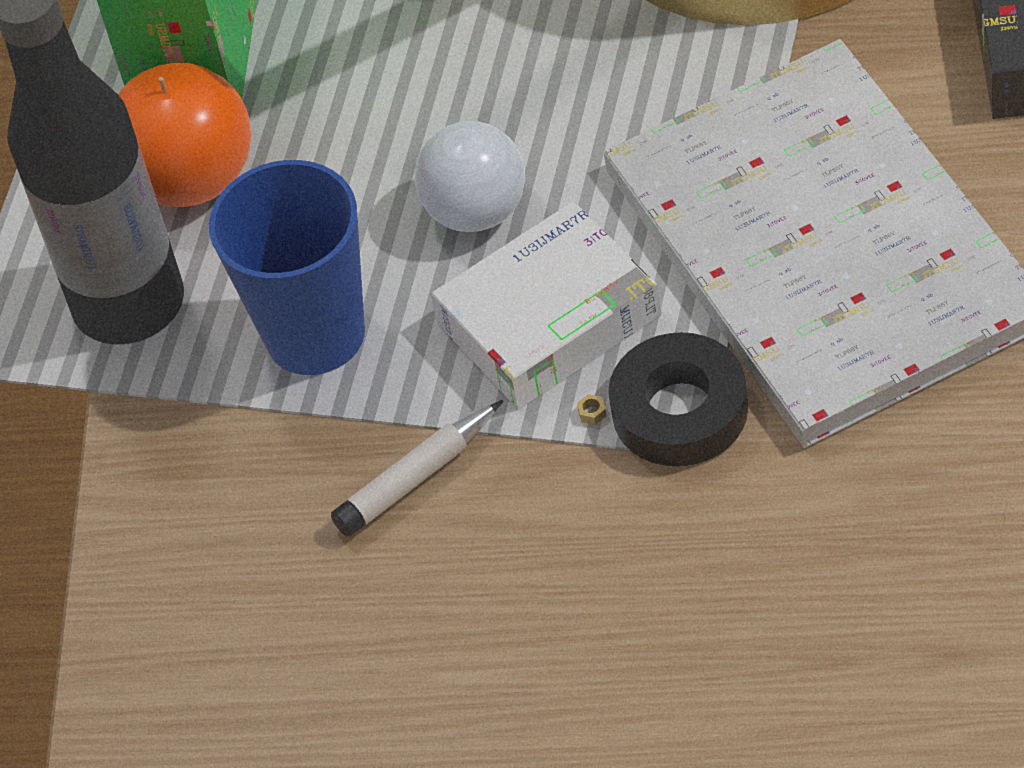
Measured in 3D, the distance from the marker at (409, 472) to the ball at (469, 176) is 0.16m.
In camera coordinates, the ball at (469, 176) has a depth of 1.76m.
The vector from the spot at (526, 329) to the bottle at (87, 183) has a length of 0.23m.
Relative to the camera, the bottle at (87, 183) sits at a depth of 1.68m.
The depth of the marker at (409, 472) is 1.70m.
